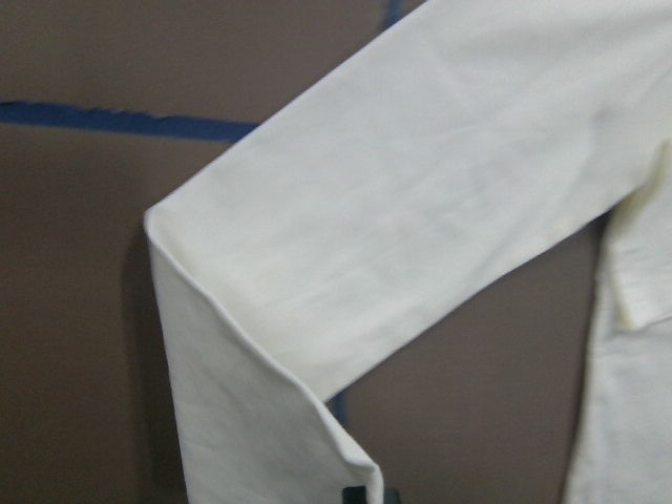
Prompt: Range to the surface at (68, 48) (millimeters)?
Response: 208 millimeters

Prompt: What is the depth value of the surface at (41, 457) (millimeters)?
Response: 218 millimeters

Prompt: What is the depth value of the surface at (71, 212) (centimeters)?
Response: 21.5 centimeters

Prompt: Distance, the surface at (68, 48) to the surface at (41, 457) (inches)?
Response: 7.1 inches

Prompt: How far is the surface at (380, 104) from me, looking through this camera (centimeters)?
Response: 23.5 centimeters

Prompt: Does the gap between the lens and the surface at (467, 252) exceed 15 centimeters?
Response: Yes

